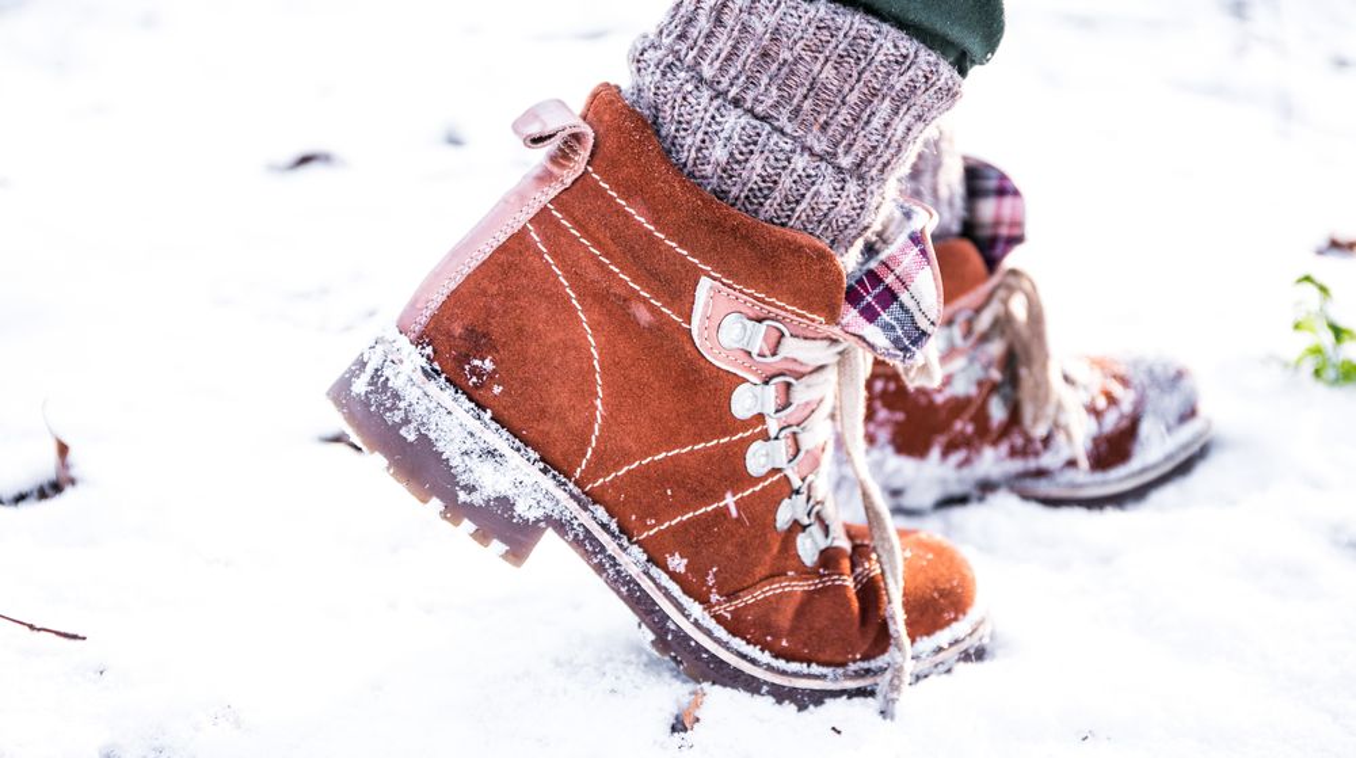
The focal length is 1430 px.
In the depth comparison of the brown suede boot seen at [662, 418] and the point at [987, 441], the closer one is the brown suede boot seen at [662, 418].
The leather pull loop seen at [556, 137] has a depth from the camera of 21.0 inches.
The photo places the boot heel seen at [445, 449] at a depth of 21.6 inches.
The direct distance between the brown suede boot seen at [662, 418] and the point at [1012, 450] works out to 10.8 inches.
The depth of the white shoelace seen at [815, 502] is 23.6 inches.
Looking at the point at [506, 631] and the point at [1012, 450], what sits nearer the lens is the point at [506, 631].
